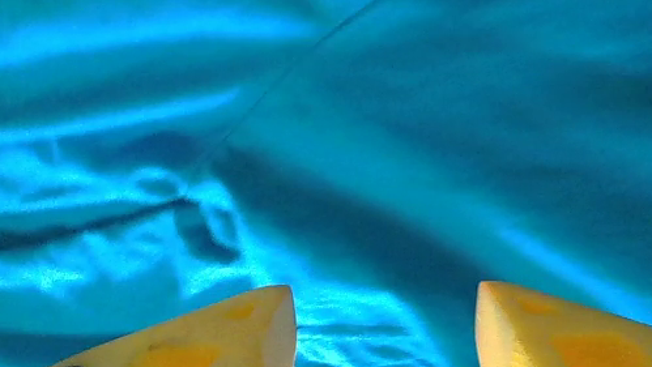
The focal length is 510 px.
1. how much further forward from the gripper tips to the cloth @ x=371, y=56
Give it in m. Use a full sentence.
Depth-wise, along the approach, the cloth @ x=371, y=56 lies in front of the fingers by 0.064 m.
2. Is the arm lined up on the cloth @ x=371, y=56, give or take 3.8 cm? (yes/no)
yes
